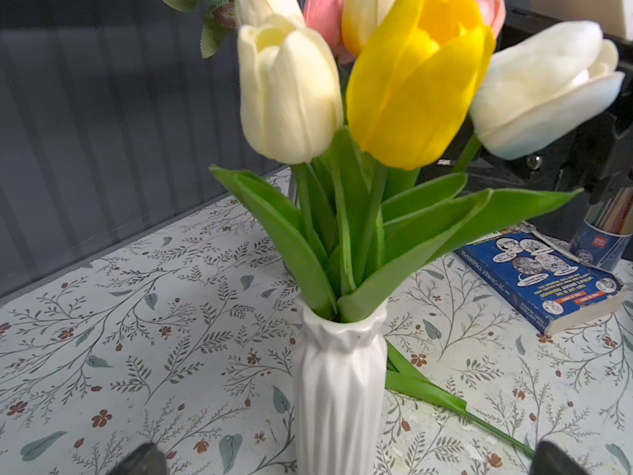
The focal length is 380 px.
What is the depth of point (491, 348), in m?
0.429
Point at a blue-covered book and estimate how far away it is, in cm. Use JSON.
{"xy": [561, 291], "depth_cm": 47.7}
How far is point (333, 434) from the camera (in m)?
0.228
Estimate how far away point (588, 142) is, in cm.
16.3
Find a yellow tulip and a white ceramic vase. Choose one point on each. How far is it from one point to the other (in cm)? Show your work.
Yellow tulip: at (423, 61), depth ≈ 8.9 cm
White ceramic vase: at (338, 372), depth ≈ 20.6 cm
Gap in the image plane ≈ 10.8 cm
Depth gap = 20.6 − 8.9 = 11.7 cm
Straight-line distance = √(gap in the image plane² + depth gap²) = √(10.8² + 11.7²) = 15.9 cm
